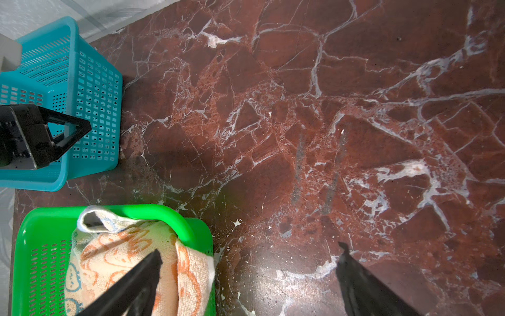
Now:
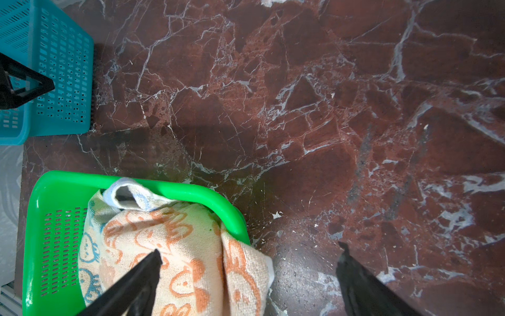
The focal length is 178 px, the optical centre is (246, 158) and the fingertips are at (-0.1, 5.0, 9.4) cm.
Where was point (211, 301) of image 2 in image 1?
[162, 300]
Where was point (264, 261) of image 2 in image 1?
[205, 260]
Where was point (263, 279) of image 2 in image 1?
[202, 275]
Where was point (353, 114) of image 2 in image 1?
[287, 128]
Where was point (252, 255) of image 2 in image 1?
[195, 256]
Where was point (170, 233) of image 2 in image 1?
[131, 248]
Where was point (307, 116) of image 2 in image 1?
[252, 133]
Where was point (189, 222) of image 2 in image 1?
[149, 237]
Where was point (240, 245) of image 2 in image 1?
[186, 250]
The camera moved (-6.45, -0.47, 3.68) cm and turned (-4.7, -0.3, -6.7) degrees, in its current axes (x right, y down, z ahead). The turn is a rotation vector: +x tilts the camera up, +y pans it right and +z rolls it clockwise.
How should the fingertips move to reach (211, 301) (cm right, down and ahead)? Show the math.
Match in image 1: (162, 300)
Lens distortion: small
Corrected for the turn = (162, 300) rotated by (4.7, 0.3, 6.7) degrees = (154, 267)
Disparity in x = 154 - 211 = -57 px
Pixels from centre = 154 - 246 = -92 px
Depth = (focal length × move right - pixels from centre × move ahead) / disparity = (178 × (-6.45) - (-92) × 3.68) / (-57) = (-1148.1 - (-338.56)) / (-57) = -809.54 / (-57) = 14.2 cm
Right of the camera ≈ -2.7 cm
Down from the camera ≈ 10.7 cm
Offset = (right, down, depth) - fingertips = (-2.7, 10.7, 14.2) - (-0.1, 5.0, 9.4) = (-2.6, 5.7, 4.8) cm
Is that point where the fingertips would close? no
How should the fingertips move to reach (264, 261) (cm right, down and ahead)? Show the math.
Match in image 1: (205, 260)
Lens distortion: small
Corrected for the turn = (205, 260) rotated by (4.7, 0.3, 6.7) degrees = (197, 236)
Disparity in x = 197 - 264 = -67 px
Pixels from centre = 197 - 246 = -49 px
Depth = (focal length × move right - pixels from centre × move ahead) / disparity = (178 × (-6.45) - (-49) × 3.68) / (-67) = (-1148.1 - (-180.32)) / (-67) = -967.78 / (-67) = 14.4 cm
Right of the camera ≈ 1.5 cm
Down from the camera ≈ 7.7 cm
Offset = (right, down, depth) - fingertips = (1.5, 7.7, 14.4) - (-0.1, 5.0, 9.4) = (1.6, 2.7, 5.0) cm
Is that point where the fingertips would close? no
